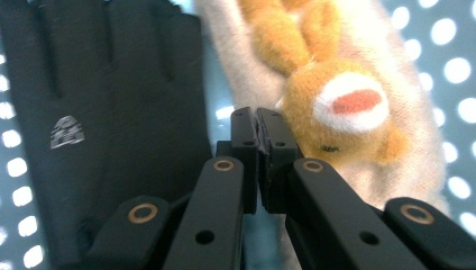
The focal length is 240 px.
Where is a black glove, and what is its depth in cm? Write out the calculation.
Pixel: (104, 59)
Edges: (23, 134), (204, 106)
Size in the image = sqrt((204 - 23)^2 + (134 - 106)^2) = 183 px
Real size ≈ 8.6 cm
Distance = focal length * real size / size in the image = 240 * 8.6 / 183 = 11.3 cm
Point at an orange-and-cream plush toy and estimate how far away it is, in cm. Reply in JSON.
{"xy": [335, 105], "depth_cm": 7.6}
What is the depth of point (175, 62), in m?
0.116
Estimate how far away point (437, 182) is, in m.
0.095
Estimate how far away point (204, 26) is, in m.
0.130
